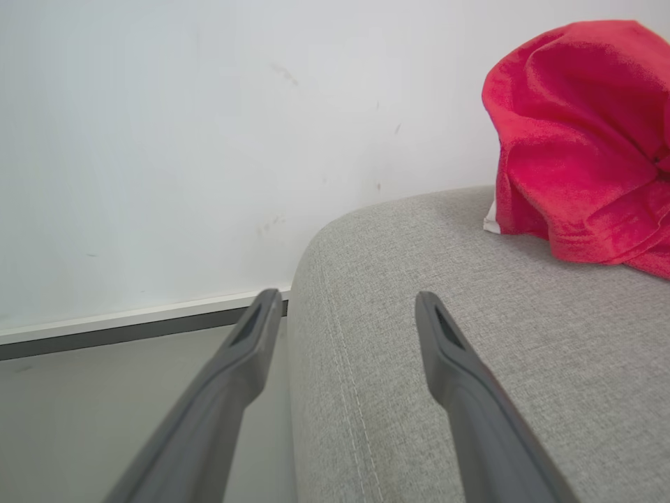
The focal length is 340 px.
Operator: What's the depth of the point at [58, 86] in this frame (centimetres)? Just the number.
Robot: 45.0
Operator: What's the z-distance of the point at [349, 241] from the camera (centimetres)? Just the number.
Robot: 29.7
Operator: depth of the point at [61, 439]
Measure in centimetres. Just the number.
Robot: 50.7
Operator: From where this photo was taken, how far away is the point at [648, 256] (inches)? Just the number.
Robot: 7.3
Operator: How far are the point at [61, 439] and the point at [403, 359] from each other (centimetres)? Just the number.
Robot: 60.9
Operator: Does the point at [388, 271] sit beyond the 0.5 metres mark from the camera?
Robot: no
